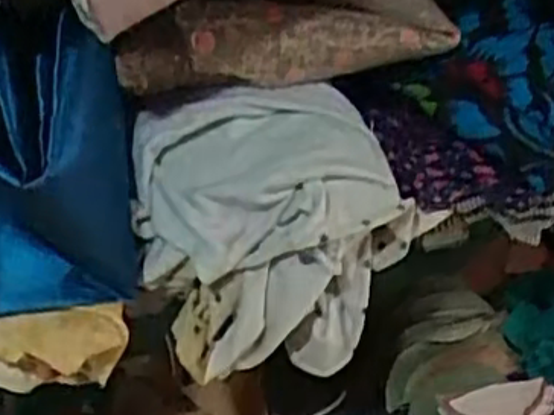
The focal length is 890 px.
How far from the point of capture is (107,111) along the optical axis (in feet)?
2.034

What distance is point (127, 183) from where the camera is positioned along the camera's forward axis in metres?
0.626

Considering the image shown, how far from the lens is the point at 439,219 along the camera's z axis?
0.666 metres

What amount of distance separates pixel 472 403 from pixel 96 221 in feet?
1.236

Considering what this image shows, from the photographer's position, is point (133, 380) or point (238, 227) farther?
point (133, 380)

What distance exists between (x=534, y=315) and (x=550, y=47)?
0.313m

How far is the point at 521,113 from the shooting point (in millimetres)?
629

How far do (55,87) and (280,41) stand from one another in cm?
16.0

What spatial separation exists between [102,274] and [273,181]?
0.134 m

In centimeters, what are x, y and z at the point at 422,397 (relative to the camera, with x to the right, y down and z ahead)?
(13.3, 17.5, 80.6)

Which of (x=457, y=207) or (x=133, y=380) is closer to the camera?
(x=457, y=207)

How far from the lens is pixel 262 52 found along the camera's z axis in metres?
0.642

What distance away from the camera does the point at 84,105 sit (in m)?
0.603

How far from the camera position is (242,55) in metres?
0.643

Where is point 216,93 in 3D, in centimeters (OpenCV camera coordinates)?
(-4.2, -8.1, 64.5)

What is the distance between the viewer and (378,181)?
619 mm

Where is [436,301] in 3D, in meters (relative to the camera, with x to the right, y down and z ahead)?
(0.156, 0.092, 0.862)

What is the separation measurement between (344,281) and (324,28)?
0.599 feet

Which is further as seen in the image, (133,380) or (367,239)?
(133,380)

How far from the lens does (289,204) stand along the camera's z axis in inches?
23.52

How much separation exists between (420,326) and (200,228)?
1.008 ft
